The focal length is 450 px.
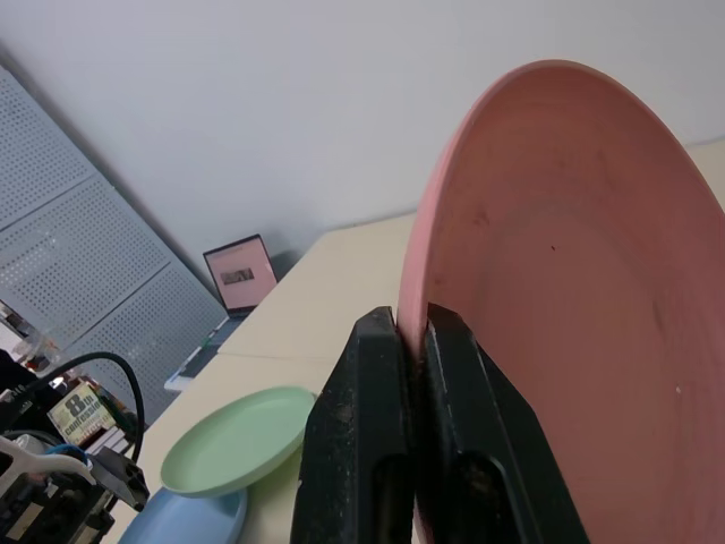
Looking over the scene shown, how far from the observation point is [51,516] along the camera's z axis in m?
0.250

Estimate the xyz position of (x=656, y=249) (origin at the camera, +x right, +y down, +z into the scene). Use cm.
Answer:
(12.0, -1.0, 17.8)

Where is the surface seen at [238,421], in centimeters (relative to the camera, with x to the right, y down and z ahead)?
(-15.4, 19.1, 58.3)

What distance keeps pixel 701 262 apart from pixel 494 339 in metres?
0.116

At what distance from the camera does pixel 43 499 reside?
252mm

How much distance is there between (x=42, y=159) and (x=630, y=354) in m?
1.468

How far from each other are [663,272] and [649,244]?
0.013m

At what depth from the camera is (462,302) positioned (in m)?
0.120

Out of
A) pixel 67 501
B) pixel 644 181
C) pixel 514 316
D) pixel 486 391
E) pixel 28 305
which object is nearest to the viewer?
pixel 486 391

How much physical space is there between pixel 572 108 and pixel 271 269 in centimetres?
98.5

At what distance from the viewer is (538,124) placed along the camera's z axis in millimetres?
145

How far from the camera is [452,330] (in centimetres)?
7.7

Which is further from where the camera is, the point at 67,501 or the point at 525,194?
the point at 67,501

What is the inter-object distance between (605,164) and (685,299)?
6.6 centimetres

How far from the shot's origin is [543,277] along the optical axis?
0.147 m

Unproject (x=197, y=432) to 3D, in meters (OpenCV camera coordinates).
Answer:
(-0.200, 0.199, 0.563)

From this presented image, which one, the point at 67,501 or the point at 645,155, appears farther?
the point at 67,501

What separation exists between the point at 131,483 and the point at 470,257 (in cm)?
24.0

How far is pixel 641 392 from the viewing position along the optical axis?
0.161 metres

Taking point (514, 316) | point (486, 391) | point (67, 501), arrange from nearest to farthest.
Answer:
point (486, 391) → point (514, 316) → point (67, 501)

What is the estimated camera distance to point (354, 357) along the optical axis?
0.238 ft

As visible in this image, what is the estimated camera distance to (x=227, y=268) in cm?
119.9

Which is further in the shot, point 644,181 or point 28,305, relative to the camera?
point 28,305
